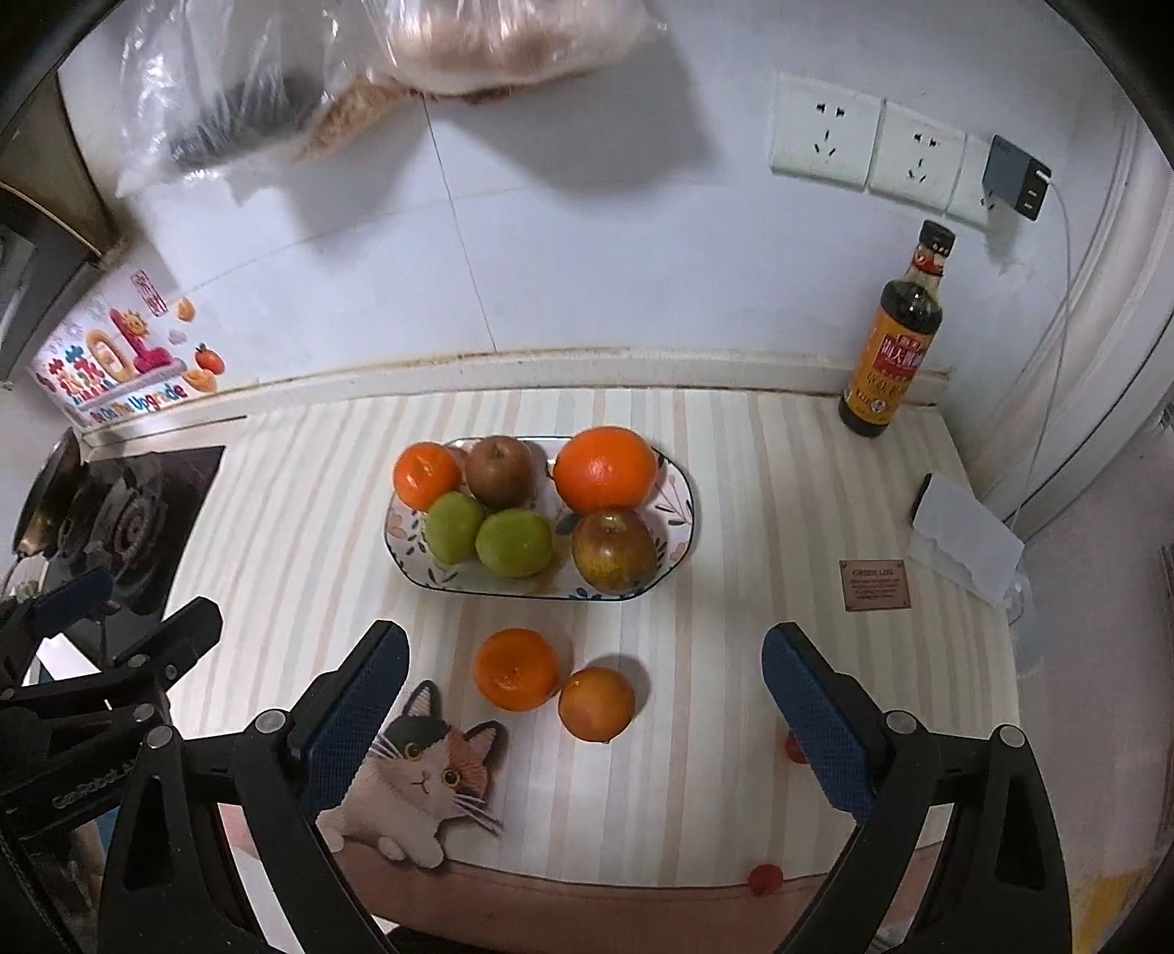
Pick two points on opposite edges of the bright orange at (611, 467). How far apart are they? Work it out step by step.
Real span ≈ 8.4 cm
Edges: (552, 473), (657, 464)
Span in the image = √((657 - 552)² + (473 - 464)²) = 105 px
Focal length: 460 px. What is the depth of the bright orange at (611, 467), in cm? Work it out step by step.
Distance from the camera = focal length · real span / span in the image = 460 · 8.4 / 105 = 36.8 cm
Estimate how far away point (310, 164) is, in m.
0.26
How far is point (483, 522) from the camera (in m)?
0.36
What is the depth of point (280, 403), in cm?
53.0
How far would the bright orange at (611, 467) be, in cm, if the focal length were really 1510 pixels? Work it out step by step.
Distance from the camera = focal length · real span / span in the image = 1510 · 8.4 / 105 = 120.8 cm
